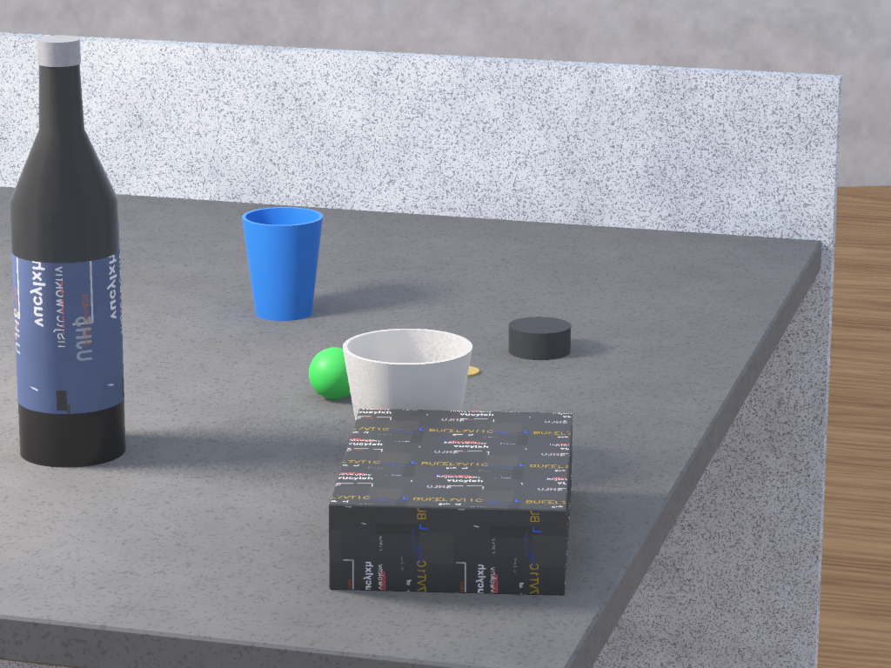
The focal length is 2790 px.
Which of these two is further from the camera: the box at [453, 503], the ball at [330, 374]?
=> the ball
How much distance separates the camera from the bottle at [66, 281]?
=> 6 ft
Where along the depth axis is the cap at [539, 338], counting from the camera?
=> 7 ft
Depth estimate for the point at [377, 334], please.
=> 7 ft
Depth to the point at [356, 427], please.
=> 6 ft
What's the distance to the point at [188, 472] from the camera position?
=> 6 ft
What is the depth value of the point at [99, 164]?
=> 6 ft
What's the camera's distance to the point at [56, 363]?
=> 6 ft
